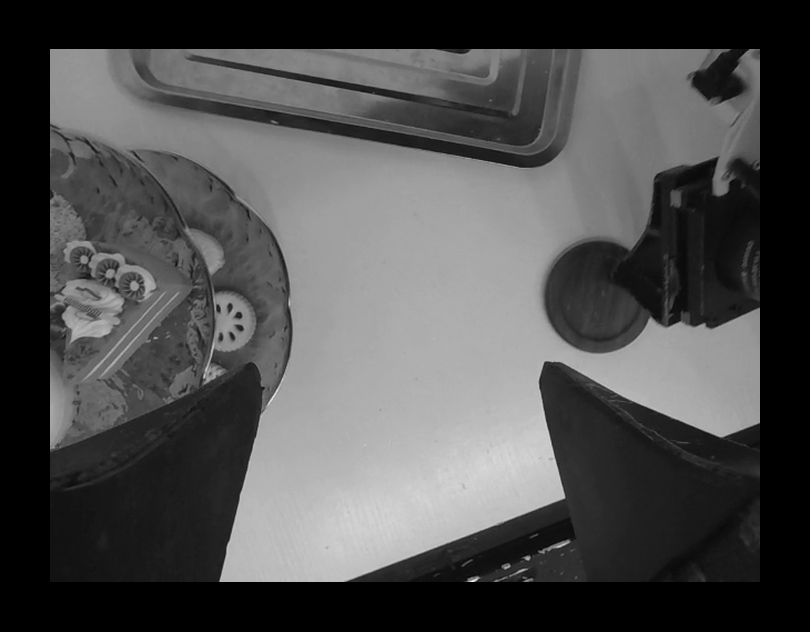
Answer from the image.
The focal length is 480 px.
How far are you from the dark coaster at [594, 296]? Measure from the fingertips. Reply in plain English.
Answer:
Measured at the fingertips, my distance to the dark coaster at [594, 296] is 28.2 cm.
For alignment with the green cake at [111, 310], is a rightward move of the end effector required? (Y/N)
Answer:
N
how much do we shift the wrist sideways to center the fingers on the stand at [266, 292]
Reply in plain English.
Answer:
Lining my fingers up with the stand at [266, 292] takes a sideways move of 10.4 cm left.
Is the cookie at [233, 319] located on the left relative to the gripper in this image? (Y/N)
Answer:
Y
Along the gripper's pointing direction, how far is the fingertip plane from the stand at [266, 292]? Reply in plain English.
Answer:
The axial distance from the jaws to the stand at [266, 292] is 16.4 cm.
